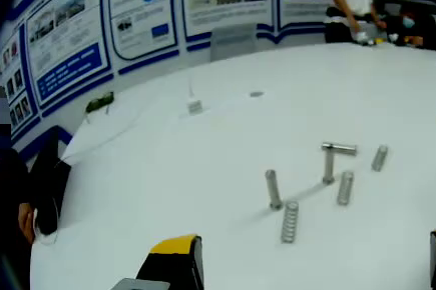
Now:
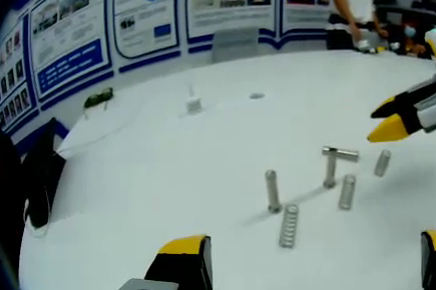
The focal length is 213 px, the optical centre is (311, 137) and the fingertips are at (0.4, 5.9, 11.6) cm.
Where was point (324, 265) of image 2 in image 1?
[324, 259]
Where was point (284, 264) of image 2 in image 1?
[284, 260]
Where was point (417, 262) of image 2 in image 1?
[424, 260]
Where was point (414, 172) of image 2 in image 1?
[412, 166]
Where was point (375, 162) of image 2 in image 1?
[373, 157]
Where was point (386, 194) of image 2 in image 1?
[384, 188]
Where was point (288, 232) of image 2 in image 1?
[289, 228]
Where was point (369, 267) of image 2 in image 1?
[368, 261]
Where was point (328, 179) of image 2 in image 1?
[326, 175]
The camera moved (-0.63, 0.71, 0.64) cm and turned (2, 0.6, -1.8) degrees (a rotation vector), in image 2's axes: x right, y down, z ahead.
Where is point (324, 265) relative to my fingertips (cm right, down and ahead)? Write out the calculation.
Same point in image 1: (324, 259)
Lens distortion: too large to triangulate
Depth by eye ~ 18.4 cm
Right of the camera ~ 1.2 cm
Down from the camera ~ 12.8 cm
From the fingertips = (right, down, depth) - fingertips = (1.2, 12.8, 18.4) - (0.4, 5.9, 11.6) = (0.8, 6.9, 6.8) cm
Is that point where the fingertips would close? no
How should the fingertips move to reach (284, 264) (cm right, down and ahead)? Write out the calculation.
Same point in image 1: (284, 260)
Lens distortion: too large to triangulate
Depth by eye ~ 18.4 cm
Right of the camera ~ -2.8 cm
Down from the camera ~ 12.8 cm
From the fingertips = (right, down, depth) - fingertips = (-2.8, 12.8, 18.4) - (0.4, 5.9, 11.6) = (-3.2, 6.9, 6.8) cm
Is that point where the fingertips would close? no
